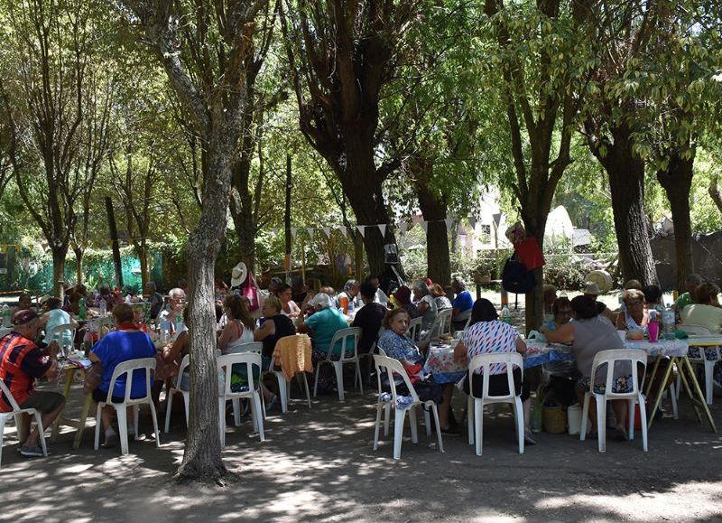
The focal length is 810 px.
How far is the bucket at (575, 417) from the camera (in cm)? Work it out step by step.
Opposite edges: (574, 404), (574, 435)
True span ≈ 29.1 cm
Span in the image = 435 − 404 = 31 px
Distance from the camera = focal length × true span / span in the image = 810 × 29.1 / 31 = 760.4 cm
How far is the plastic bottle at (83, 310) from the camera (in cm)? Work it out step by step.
Opposite edges: (82, 297), (82, 321)
True span ≈ 36.8 cm
Span in the image = 321 − 297 = 24 px
Distance from the camera = focal length × true span / span in the image = 810 × 36.8 / 24 = 1242.0 cm
